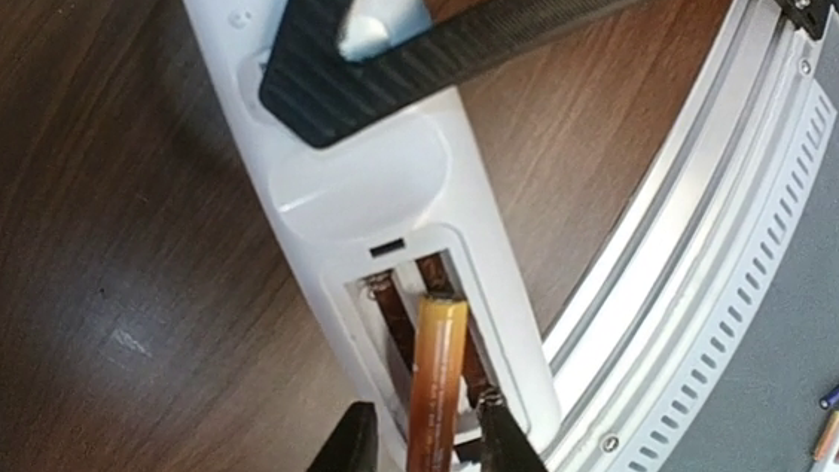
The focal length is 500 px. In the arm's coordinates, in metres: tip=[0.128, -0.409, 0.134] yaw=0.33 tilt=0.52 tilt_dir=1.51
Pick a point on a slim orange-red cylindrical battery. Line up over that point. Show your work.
Slim orange-red cylindrical battery: pixel (442, 322)
Going straight down, the gripper lands at: (428, 424)
Offset right in the image ~ 0.003 m
Offset up in the image ~ 0.023 m
Image right, in the arm's axes = (cos(yaw), sin(yaw)) = (cos(0.33), sin(0.33)) = (0.946, 0.324)
Image up, in the arm's axes = (-sin(yaw), cos(yaw)) = (-0.324, 0.946)
Move = offset right * image right + offset up * image up = 0.003 * (0.946, 0.324) + 0.023 * (-0.324, 0.946) = (-0.005, 0.023) m
Target = tip + move = (0.128, -0.409) + (-0.005, 0.023) = (0.123, -0.386) m
Length of the move = sqrt((-0.005)**2 + 0.023**2) = 0.024 m
Already lined up (within 0.02 m)? 0.024 >= 0.02, so no
